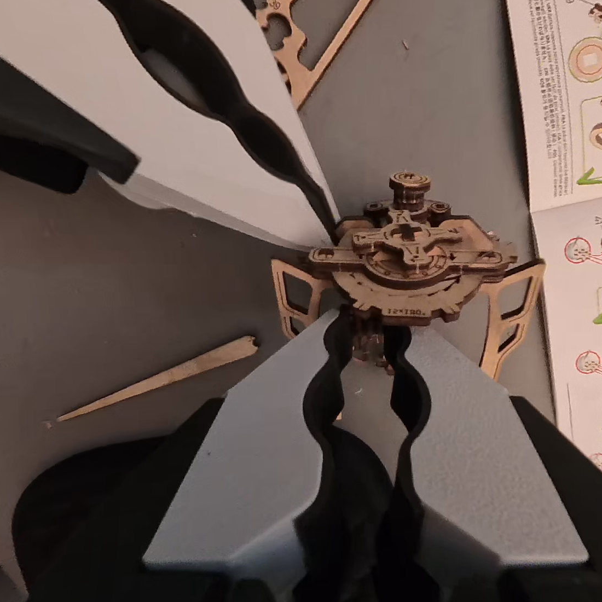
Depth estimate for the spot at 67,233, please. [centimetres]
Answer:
About 21.5 centimetres.
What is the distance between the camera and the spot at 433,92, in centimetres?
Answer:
Approximately 17.4 centimetres.
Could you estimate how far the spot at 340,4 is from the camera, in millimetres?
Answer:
I'd say 179 millimetres.
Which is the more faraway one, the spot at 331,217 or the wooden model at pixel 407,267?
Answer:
The more distant is the spot at 331,217.
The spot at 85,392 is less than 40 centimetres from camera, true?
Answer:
yes
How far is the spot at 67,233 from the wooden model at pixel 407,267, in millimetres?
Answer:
163 millimetres or so.
